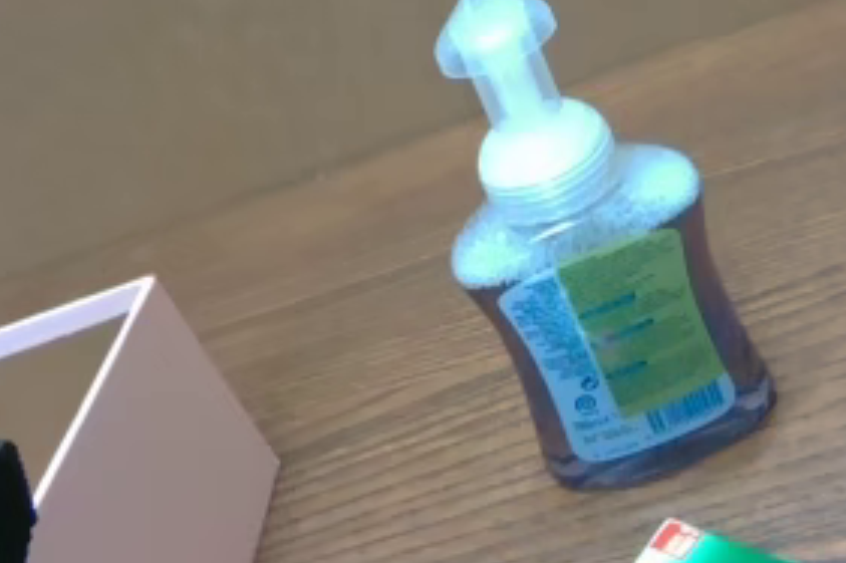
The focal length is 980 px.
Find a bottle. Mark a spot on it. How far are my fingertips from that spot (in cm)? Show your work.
Where the fingertips would meet: pixel (477, 499), depth ≈ 9.5 cm
Bottle: pixel (585, 266), depth ≈ 29.2 cm
Forward = object depth - fingertip depth = 29.2 - 9.5 = 19.7 cm
Right of the fingertips ≈ 3.2 cm
Down from the fingertips ≈ 0.3 cm
Distance = √(forward² + right² + down²) = √(19.7² + 3.2² + 0.3²) = 20.0 cm
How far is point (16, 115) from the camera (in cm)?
66.5
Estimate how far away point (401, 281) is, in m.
0.502
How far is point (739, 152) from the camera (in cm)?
48.4
